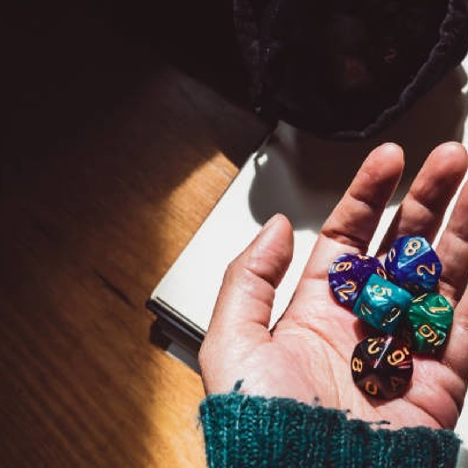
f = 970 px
The longest measurement of the teal knit sweater cuff near 312,436 is around 93 mm.
The picture puts the teal knit sweater cuff near 312,436 at a depth of 353 mm.
